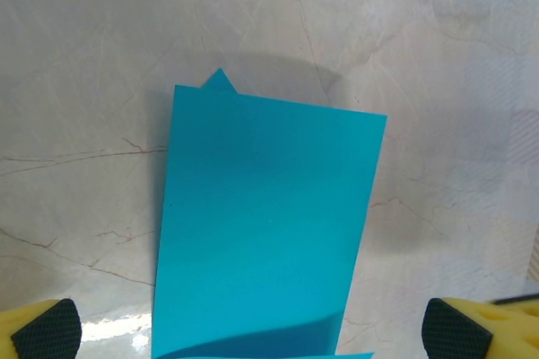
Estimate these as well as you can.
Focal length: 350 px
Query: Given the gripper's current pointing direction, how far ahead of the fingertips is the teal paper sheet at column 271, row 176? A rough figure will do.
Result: 5 centimeters
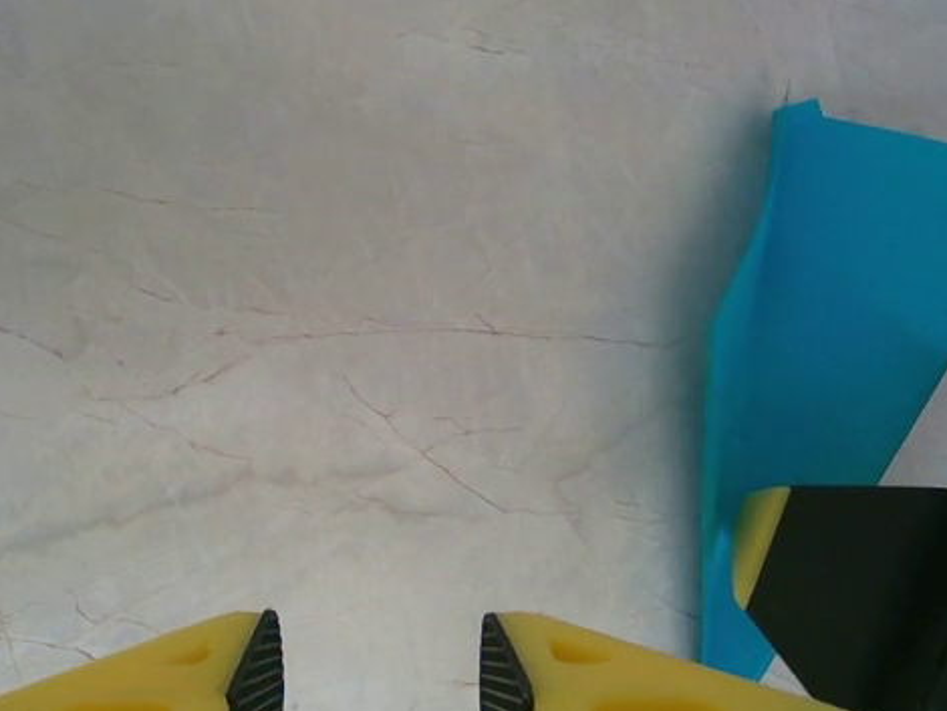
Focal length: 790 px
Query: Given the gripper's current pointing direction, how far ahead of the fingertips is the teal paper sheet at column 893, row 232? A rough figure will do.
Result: 18 centimeters
